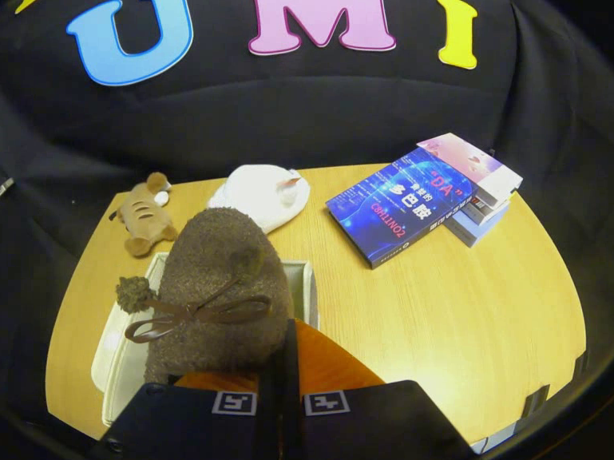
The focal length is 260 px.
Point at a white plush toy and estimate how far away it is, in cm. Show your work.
Pixel: (263, 190)
Opposite edges: (228, 178), (300, 210)
Size in pixels = √((300 − 228)² + (210 − 178)²) = 79 px
True size ≈ 14.7 cm
Distance from the camera = focal length × true size / size in pixels = 260 × 14.7 / 79 = 48.4 cm
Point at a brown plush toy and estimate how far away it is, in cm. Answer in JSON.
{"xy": [146, 220], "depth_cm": 51.2}
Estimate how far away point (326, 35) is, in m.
0.439
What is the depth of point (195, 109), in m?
0.561
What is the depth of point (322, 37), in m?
0.443
